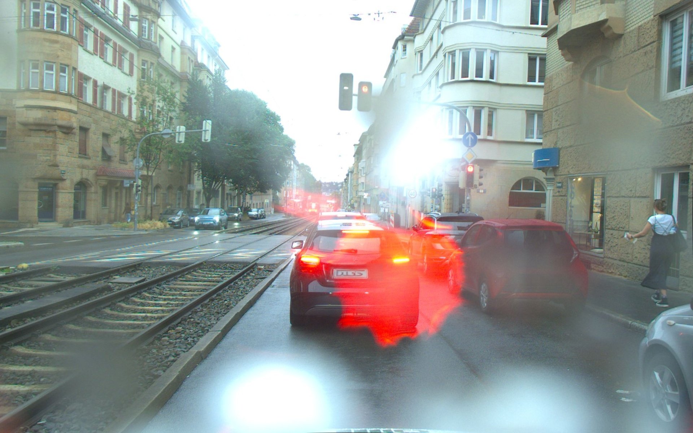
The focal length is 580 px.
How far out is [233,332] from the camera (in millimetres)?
7386

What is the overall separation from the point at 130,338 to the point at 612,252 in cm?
1170

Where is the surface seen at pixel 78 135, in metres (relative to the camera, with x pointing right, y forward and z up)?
(-17.07, 36.36, 4.59)

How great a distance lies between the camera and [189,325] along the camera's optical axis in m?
8.10

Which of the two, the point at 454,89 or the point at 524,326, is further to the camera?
the point at 454,89

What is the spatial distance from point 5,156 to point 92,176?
903 centimetres

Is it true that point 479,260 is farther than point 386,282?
Yes

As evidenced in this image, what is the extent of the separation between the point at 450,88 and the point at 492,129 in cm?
343

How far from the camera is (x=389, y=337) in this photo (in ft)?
24.4

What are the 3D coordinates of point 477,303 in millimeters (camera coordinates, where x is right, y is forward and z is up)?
(2127, 9893, -1467)

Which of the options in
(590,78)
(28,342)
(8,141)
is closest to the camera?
(28,342)

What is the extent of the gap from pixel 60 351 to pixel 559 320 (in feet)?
22.8

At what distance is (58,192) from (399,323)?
107ft

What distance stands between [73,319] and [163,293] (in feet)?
10.3

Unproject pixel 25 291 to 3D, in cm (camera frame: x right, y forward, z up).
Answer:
(-649, 1159, -149)

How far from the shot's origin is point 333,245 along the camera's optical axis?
299 inches

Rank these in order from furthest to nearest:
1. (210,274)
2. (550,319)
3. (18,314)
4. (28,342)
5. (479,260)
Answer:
(210,274) → (479,260) → (550,319) → (18,314) → (28,342)

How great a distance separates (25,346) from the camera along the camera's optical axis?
22.8ft

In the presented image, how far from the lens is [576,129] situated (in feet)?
55.4

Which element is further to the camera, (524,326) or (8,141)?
(8,141)

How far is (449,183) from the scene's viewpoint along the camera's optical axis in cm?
3514

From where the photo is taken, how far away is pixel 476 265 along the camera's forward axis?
392 inches

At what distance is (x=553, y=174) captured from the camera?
725 inches
